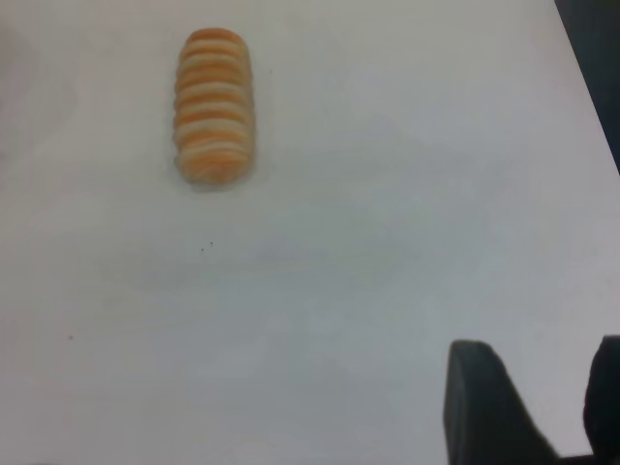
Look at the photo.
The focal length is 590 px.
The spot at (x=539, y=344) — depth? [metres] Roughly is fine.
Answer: 0.44
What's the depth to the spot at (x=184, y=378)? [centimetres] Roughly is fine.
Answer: 42
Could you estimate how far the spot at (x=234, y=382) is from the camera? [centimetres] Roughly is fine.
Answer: 42
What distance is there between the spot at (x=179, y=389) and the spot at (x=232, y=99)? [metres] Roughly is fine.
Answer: 0.23
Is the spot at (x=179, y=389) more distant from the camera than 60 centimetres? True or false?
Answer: False.
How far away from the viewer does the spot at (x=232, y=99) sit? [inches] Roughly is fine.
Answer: 19
